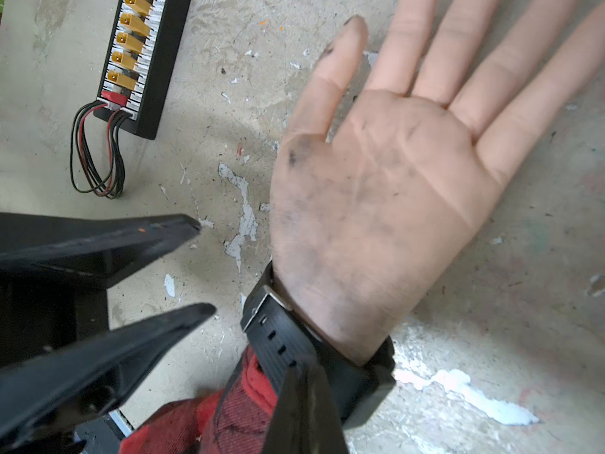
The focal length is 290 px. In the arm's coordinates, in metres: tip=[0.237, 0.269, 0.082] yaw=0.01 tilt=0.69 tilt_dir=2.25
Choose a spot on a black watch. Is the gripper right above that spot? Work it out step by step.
Black watch: pixel (278, 333)
Going straight down, the gripper lands at: (321, 365)
Offset right in the picture: about -0.018 m
Offset up in the picture: about 0.009 m
Picture right, in the arm's axes = (cos(yaw), sin(yaw)) = (cos(0.01), sin(0.01)) = (1.000, 0.010)
Picture up, in the arm's axes = (-sin(yaw), cos(yaw)) = (-0.010, 1.000)
Move = offset right * picture right + offset up * picture up = -0.018 * (1.000, 0.010) + 0.009 * (-0.010, 1.000) = (-0.018, 0.009) m
New position = tip + move = (0.237, 0.269) + (-0.018, 0.009) = (0.219, 0.278) m
Length of the move = sqrt((-0.018)^2 + 0.009^2) = 0.02012 m
Lined up (within 0.02 m)? 0.02012 >= 0.02, so no
